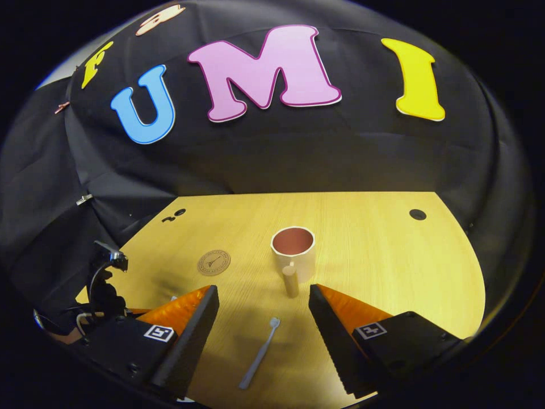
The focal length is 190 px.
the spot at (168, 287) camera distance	13.4 inches
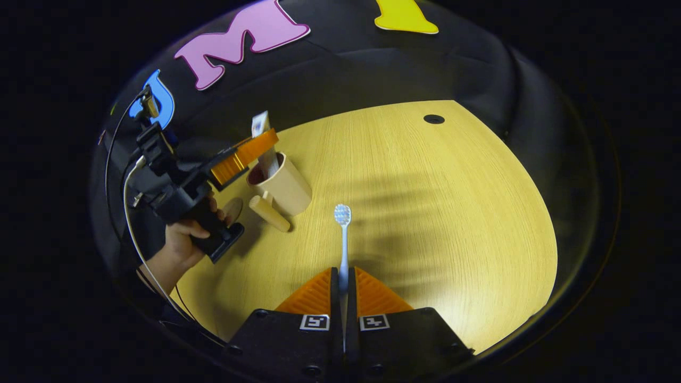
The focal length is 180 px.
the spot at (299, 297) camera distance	3.4 inches
